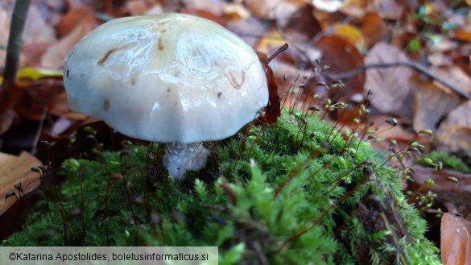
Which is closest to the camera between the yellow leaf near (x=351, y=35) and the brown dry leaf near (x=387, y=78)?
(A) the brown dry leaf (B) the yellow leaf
A
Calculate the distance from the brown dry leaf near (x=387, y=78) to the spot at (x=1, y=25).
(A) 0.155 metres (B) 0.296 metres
B
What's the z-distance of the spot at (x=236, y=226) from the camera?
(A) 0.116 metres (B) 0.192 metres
B
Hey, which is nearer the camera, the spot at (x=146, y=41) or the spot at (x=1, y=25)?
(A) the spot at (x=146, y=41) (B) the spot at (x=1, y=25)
A
